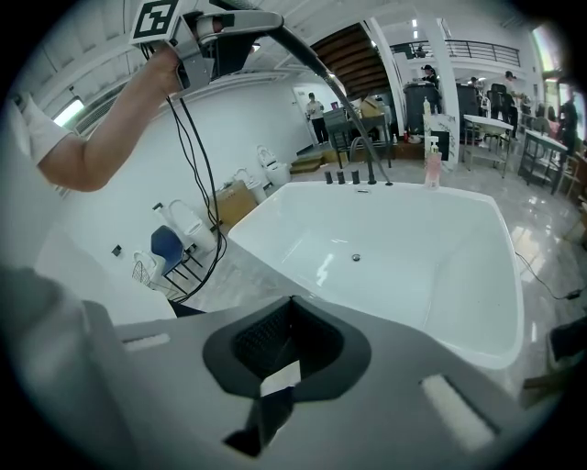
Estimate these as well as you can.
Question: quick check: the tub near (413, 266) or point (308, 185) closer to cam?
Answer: The tub near (413, 266).

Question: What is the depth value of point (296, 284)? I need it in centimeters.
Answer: Around 46.9 centimeters.

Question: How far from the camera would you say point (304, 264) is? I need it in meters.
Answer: Around 1.079 meters.

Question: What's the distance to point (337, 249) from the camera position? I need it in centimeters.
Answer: Around 105.8 centimeters.

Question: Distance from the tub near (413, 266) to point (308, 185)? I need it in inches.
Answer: Around 36.7 inches.

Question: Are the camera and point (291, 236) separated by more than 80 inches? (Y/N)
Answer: N.

